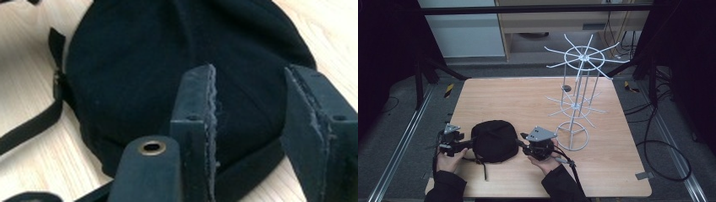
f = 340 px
The camera is separated from the rounded cap seen at x=180, y=41 by 196 mm.
The segment joining the point at x=0, y=129 and the rounded cap seen at x=180, y=41 has a length of 155 mm.
Comparing how far the point at x=0, y=129 and the point at x=146, y=68 are from the camera, the nearer is the point at x=146, y=68.
Between the point at x=268, y=173 and the point at x=349, y=132, the lens is nearest to the point at x=349, y=132.
The depth of the point at x=94, y=66 is 218 mm.
The point at x=258, y=20 sits 208 mm from the camera.
